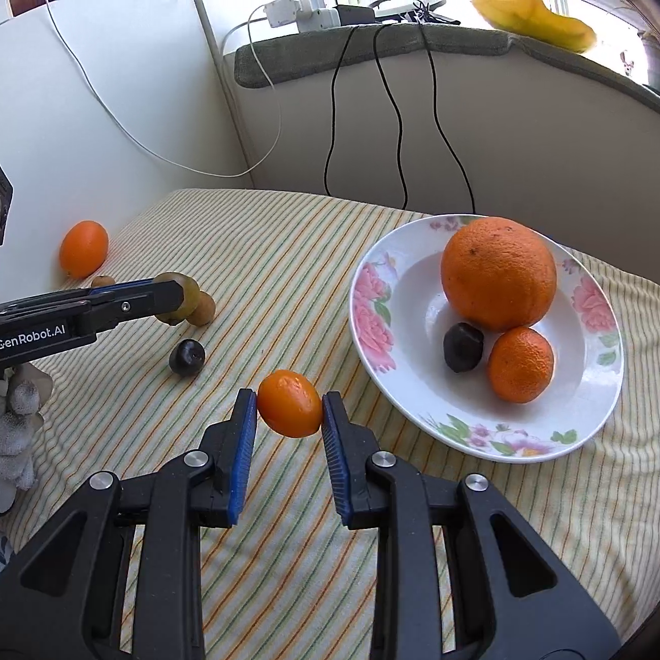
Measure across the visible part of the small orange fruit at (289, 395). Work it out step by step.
True span ≈ 2.5 cm
Opposite edges: (289, 370), (289, 436)
Apparent span = 436 - 370 = 66 px
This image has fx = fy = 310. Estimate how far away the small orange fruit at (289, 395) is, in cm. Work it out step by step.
Depth = focal length · true span / apparent span = 310 · 2.5 / 66 = 11.7 cm
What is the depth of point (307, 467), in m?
0.141
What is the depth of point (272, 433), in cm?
15.9
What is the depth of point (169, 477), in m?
0.068
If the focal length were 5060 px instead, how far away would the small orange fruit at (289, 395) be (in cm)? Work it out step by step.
Depth = focal length · true span / apparent span = 5060 · 2.5 / 66 = 191.7 cm
